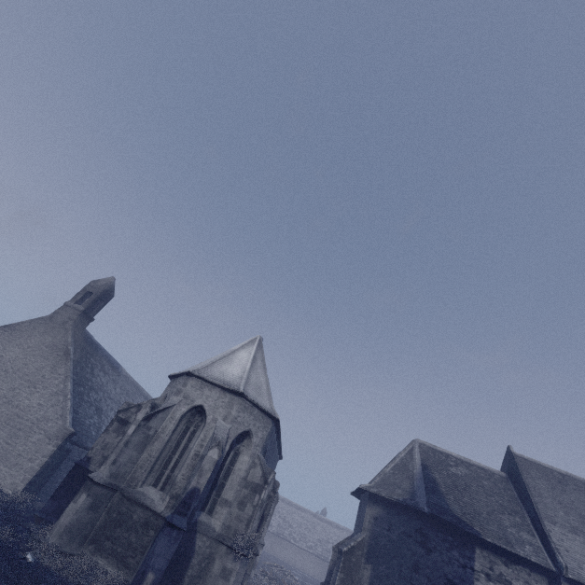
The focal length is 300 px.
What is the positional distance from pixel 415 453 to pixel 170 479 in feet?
50.5

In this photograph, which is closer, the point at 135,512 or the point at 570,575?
the point at 135,512

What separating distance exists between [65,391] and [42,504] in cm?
553

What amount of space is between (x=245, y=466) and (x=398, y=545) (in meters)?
9.30

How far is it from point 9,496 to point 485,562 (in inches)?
857

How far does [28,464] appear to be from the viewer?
1500cm

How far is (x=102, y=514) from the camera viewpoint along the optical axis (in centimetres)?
1132

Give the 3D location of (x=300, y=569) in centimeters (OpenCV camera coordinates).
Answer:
(147, 4869, 5208)

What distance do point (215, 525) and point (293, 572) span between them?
4299 cm

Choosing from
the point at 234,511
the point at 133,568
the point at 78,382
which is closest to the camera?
the point at 133,568

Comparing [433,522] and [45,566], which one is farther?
[433,522]

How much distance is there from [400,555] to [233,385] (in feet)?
39.8

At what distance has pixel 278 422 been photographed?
15883 millimetres

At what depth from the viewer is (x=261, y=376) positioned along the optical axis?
17.1m

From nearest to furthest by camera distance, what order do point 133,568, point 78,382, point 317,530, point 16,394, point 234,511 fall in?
point 133,568
point 234,511
point 16,394
point 78,382
point 317,530

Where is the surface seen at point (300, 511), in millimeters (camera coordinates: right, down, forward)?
(1744, 45800, 61866)

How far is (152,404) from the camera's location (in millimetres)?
13328

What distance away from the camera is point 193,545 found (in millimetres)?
11624

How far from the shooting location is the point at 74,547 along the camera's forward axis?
34.7 feet

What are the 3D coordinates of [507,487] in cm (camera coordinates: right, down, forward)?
(1348, 1233, 1865)

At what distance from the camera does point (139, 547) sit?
10938mm

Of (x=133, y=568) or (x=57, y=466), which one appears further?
(x=57, y=466)

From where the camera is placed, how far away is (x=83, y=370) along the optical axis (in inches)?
809
